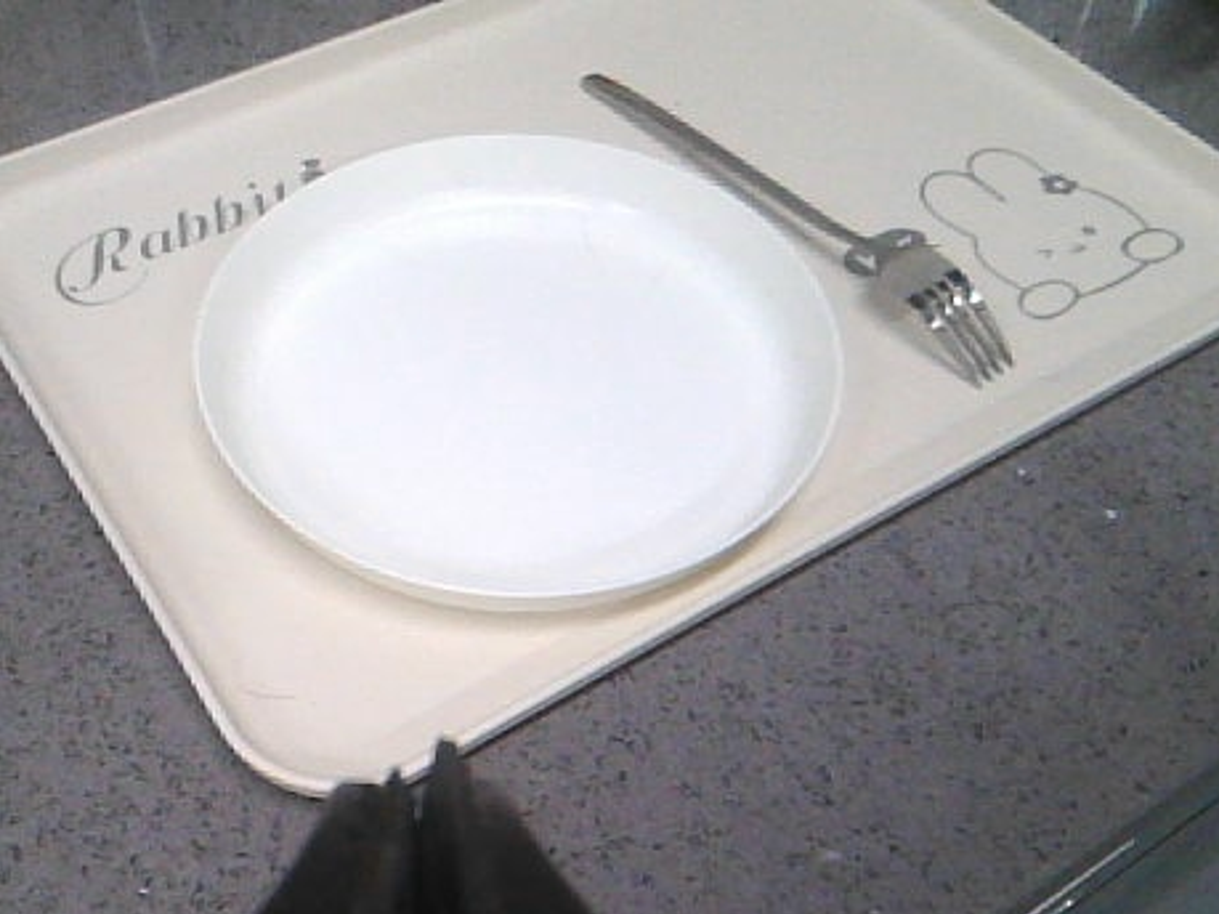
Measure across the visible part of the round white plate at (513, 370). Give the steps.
Physical size ≈ 18.1 cm
Edges: (197, 371), (840, 371)
Size in the image = 840 - 197 = 643 px
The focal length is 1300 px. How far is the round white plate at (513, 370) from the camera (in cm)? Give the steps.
Depth = focal length · physical size / size in the image = 1300 · 18.1 / 643 = 36.6 cm
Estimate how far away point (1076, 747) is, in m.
0.318
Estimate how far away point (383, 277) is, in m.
0.409
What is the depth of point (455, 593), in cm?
33.2
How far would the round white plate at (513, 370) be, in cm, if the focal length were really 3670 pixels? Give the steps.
Depth = focal length · physical size / size in the image = 3670 · 18.1 / 643 = 103.3 cm
